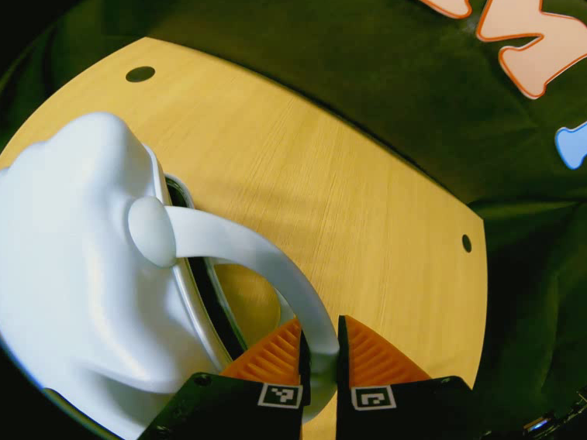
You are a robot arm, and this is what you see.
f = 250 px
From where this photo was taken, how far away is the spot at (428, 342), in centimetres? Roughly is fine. About 37 centimetres
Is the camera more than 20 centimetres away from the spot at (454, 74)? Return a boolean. True
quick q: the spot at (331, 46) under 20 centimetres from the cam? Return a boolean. False
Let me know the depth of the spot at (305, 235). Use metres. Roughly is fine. About 0.35 metres
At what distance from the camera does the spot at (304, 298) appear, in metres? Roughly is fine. About 0.11 metres
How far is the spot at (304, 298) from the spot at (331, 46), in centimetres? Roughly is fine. About 39 centimetres
